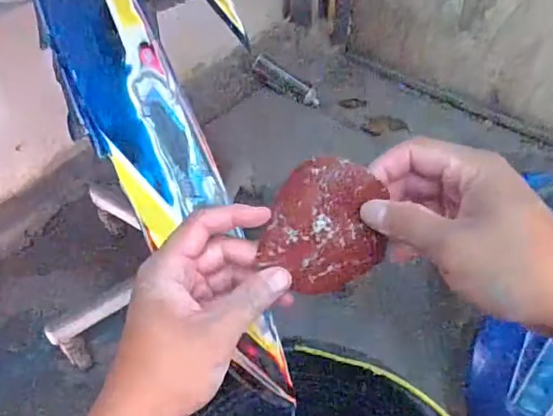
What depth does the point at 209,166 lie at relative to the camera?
0.48m

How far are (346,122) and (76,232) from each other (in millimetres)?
727

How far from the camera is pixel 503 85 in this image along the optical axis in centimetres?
124.3

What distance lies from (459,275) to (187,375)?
0.530ft

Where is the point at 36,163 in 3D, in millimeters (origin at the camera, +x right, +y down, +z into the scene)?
(-506, -93, 1089)

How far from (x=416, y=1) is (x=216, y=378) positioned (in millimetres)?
1202

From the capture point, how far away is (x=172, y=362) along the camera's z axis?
0.975 feet

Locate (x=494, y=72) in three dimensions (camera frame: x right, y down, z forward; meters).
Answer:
(0.519, -0.322, 1.242)

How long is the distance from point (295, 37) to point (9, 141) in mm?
854

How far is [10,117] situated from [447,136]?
1041 mm

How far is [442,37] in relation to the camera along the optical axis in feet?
4.18

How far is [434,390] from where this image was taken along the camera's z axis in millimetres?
767

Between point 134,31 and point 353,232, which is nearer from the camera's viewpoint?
point 353,232

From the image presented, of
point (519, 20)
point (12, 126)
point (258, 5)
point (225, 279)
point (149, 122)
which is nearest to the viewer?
point (225, 279)

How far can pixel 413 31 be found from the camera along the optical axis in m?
1.31

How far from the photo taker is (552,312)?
25.7 cm

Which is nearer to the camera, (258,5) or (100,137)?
(100,137)

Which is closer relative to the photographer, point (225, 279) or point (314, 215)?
point (314, 215)

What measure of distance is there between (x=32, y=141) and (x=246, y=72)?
54.5 cm

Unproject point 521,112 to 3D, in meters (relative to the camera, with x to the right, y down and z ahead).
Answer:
(0.586, -0.227, 1.248)

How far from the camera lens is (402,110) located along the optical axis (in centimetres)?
141.8

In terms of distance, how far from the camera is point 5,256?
1.09m

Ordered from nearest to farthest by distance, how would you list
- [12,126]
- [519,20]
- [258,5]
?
[12,126], [519,20], [258,5]
